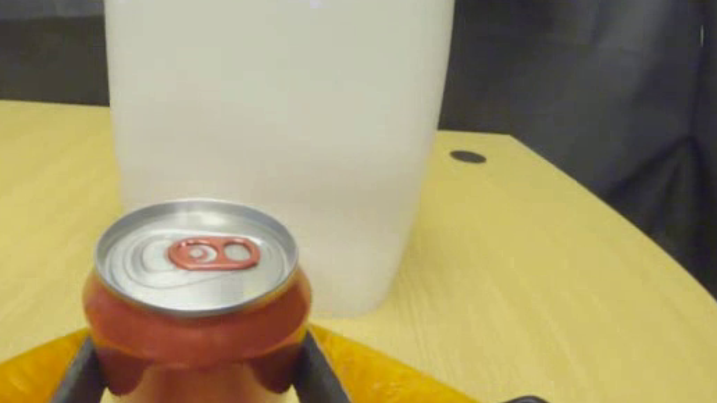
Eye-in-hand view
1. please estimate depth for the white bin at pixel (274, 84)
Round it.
Its depth is about 9 inches.
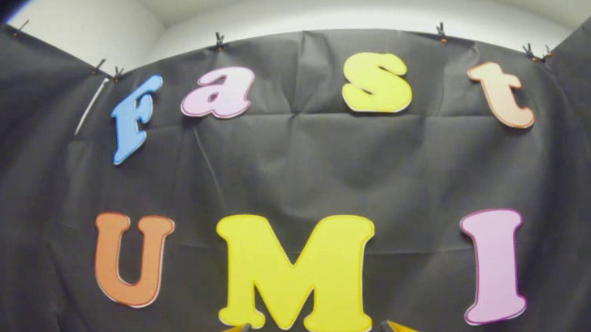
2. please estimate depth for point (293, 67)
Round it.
Its depth is about 29 inches.
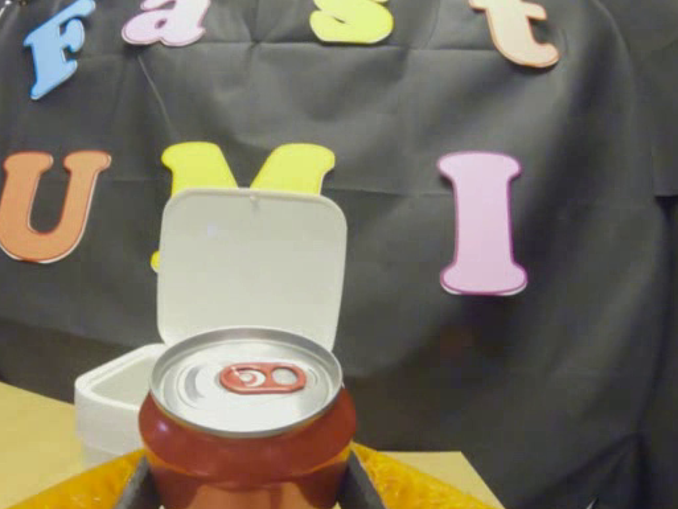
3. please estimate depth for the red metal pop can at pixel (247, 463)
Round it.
Its depth is about 4 inches.
